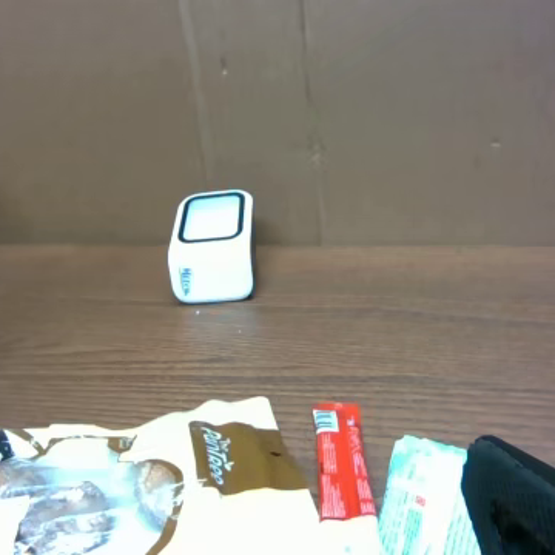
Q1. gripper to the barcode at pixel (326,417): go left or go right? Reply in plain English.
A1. Confirmed: right.

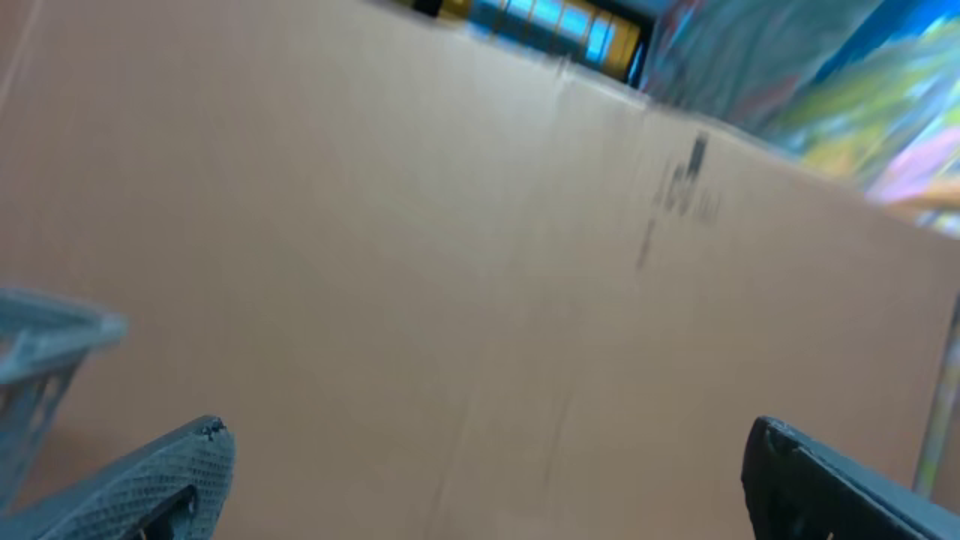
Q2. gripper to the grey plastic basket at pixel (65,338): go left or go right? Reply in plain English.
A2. Confirmed: left.

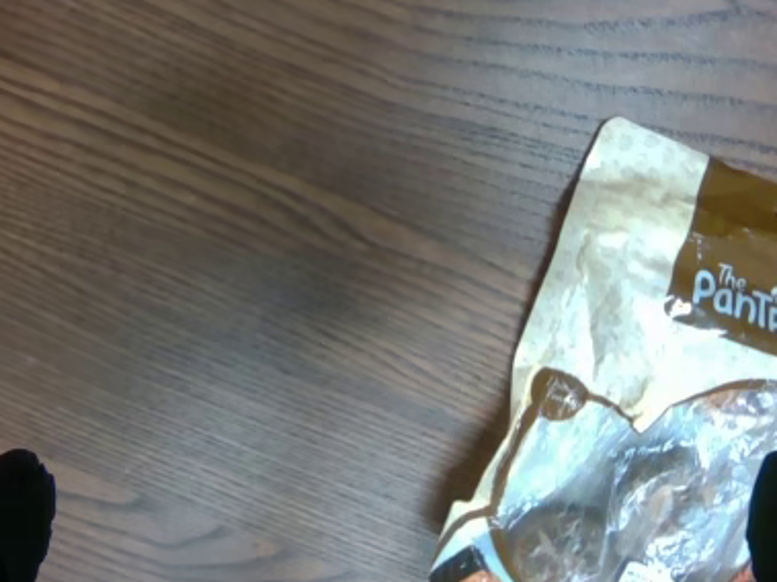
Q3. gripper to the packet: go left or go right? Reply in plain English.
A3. Confirmed: right.

